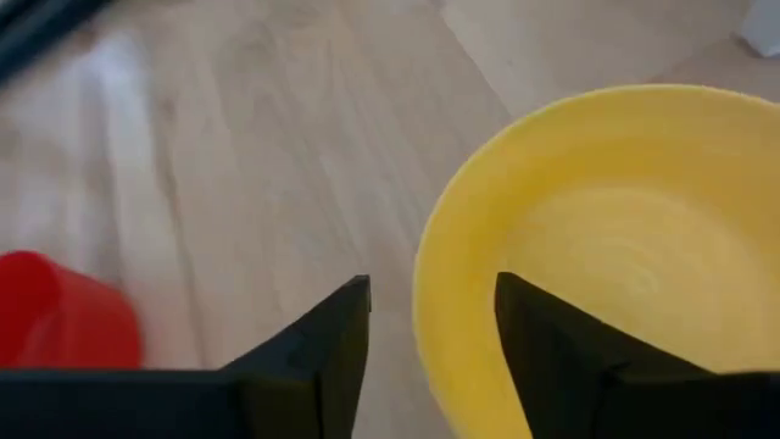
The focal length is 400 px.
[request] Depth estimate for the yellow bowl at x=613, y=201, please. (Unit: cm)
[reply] roughly 14.2 centimeters
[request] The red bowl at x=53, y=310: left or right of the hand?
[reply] left
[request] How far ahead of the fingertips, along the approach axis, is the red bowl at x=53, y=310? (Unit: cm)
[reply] roughly 10.7 centimeters
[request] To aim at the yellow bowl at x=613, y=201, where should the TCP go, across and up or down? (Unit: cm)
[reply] 7.0 centimeters to the right and 1.3 centimeters up
